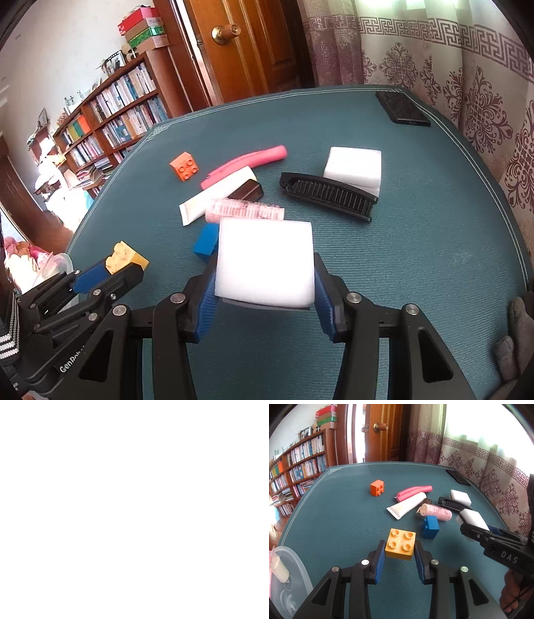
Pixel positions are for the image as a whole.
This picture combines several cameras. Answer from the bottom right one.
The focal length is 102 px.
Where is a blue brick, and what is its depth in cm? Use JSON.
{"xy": [430, 527], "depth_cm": 16.1}
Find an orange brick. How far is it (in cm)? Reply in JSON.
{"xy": [377, 488], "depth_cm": 23.7}
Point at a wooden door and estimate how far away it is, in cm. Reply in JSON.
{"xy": [388, 432], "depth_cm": 55.6}
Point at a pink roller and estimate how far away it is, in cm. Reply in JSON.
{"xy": [438, 511], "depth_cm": 18.7}
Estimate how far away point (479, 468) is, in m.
0.336
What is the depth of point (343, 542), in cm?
15.9
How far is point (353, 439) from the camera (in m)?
1.133
